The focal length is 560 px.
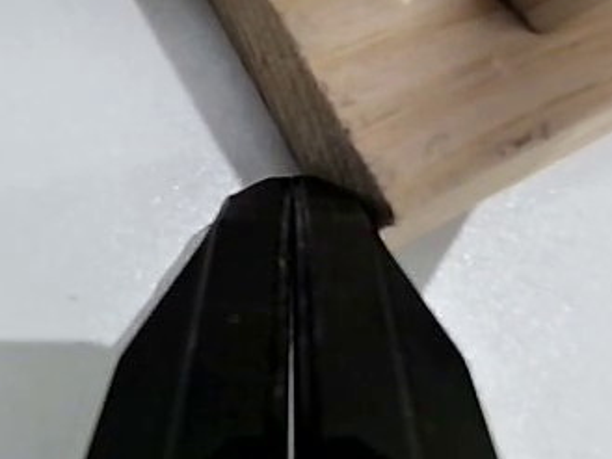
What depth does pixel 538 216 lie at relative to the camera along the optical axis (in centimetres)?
11.2

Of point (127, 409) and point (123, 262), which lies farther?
point (123, 262)

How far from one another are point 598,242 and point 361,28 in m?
0.067

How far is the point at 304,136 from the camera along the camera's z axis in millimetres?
91

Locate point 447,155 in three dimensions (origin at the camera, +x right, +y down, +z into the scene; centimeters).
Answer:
(2.1, -1.1, 8.4)

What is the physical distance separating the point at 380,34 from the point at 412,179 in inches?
0.97

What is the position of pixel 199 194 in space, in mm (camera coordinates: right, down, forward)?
(-19, -6, 99)

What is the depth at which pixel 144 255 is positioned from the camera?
0.094 metres

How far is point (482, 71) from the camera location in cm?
9.0

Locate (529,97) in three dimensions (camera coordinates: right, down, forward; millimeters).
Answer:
(36, -21, 90)

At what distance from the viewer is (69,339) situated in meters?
0.089

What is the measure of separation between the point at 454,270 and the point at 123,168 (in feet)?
0.207

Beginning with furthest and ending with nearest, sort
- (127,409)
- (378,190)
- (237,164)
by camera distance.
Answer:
(237,164) > (378,190) > (127,409)

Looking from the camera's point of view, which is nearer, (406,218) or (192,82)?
(406,218)

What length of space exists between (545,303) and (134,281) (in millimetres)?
76

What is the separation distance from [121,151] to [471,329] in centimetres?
7.1

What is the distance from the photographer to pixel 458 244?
0.108m

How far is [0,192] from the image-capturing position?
0.302 ft

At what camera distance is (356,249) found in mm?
72

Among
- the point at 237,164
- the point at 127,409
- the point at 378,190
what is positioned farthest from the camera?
the point at 237,164

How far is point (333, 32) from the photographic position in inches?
3.31

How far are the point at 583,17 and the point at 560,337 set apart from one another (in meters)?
0.058

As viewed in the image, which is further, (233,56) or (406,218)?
(233,56)
